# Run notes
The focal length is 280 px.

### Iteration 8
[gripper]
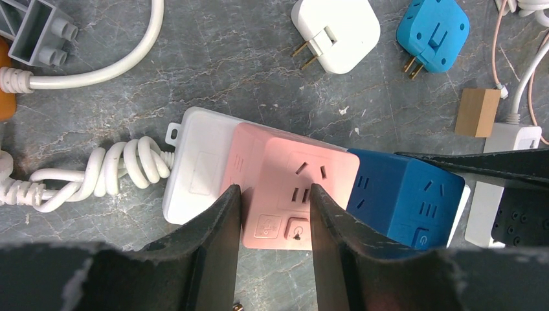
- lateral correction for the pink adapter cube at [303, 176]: Right.

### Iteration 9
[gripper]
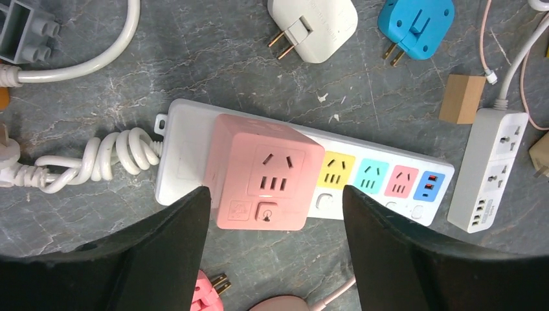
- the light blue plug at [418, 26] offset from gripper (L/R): Right by 12.7 centimetres.
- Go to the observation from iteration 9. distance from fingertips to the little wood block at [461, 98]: 24.9 centimetres.
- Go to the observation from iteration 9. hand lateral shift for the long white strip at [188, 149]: Left by 6.3 centimetres.
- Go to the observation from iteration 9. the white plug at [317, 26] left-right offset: Right by 3.3 centimetres.
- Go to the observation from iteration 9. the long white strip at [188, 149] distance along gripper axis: 5.2 centimetres.
